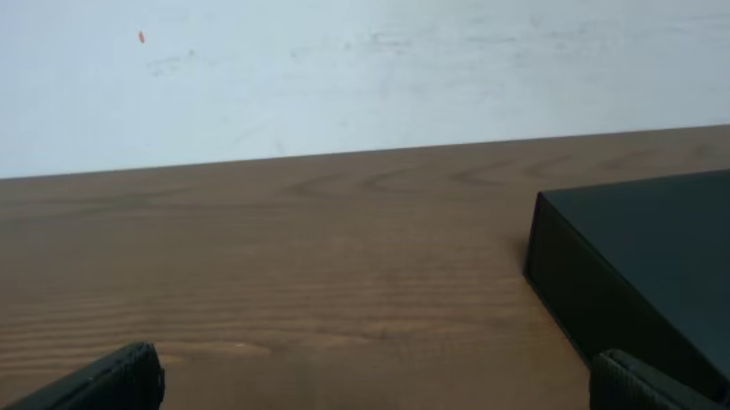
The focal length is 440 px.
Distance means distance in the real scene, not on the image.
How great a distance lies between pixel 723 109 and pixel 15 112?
976 millimetres

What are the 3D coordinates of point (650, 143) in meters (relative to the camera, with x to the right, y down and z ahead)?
(0.400, -0.086, 0.603)

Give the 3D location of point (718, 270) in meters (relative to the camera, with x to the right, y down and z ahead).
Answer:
(0.200, 0.037, 0.240)

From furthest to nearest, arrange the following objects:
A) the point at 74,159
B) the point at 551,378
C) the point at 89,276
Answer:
the point at 74,159, the point at 89,276, the point at 551,378

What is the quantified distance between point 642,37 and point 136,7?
63.3cm

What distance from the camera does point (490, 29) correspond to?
1.822 ft

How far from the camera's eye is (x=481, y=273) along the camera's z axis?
1.250ft

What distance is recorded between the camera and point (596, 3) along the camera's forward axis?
0.55 metres

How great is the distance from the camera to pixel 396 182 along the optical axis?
0.54 metres

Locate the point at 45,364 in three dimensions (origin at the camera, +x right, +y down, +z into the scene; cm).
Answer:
(-22.9, 11.5, 31.8)

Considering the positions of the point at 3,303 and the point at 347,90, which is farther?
the point at 347,90

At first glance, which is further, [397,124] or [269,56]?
[397,124]

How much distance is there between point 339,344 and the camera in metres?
0.32

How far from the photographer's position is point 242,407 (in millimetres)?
278

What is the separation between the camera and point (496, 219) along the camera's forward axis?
0.45 m

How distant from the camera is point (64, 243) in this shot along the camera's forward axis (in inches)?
17.91

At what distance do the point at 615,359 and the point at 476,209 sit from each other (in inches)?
15.54

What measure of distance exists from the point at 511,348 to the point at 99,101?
0.56 metres

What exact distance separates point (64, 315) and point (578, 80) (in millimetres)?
643

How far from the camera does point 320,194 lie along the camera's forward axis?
521 millimetres

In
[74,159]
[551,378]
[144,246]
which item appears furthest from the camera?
[74,159]

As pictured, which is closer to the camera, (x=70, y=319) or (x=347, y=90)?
(x=70, y=319)

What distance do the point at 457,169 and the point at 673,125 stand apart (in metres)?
0.36
